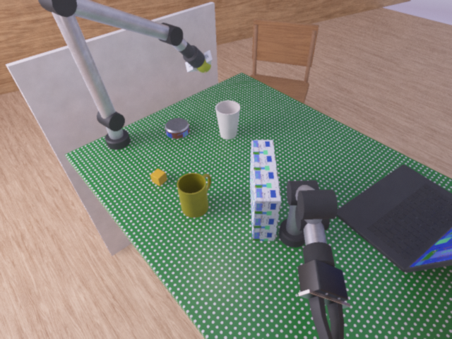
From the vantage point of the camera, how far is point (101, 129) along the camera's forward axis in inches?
51.72

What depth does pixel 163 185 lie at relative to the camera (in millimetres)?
940

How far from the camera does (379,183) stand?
0.907 meters

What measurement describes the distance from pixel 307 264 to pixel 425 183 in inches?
21.98

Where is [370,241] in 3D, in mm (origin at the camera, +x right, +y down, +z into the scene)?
(359, 178, 775)

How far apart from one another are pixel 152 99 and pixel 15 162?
1625 millimetres

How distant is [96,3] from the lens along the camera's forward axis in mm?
806

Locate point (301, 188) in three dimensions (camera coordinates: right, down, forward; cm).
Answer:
(15.7, 3.9, 64.3)

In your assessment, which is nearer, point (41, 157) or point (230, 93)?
point (230, 93)

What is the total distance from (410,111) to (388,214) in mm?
2321

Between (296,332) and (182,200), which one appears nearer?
(296,332)

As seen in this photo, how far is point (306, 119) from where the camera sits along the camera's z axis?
116.0 cm

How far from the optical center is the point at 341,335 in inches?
20.60

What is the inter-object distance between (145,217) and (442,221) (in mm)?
783

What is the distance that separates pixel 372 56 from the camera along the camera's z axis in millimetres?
3484

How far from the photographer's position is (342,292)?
1.845ft

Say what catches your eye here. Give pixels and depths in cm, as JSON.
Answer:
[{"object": "mug", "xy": [194, 200], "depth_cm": 80.2}, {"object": "can", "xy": [177, 128], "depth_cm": 108.2}]

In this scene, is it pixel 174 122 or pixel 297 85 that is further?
pixel 297 85
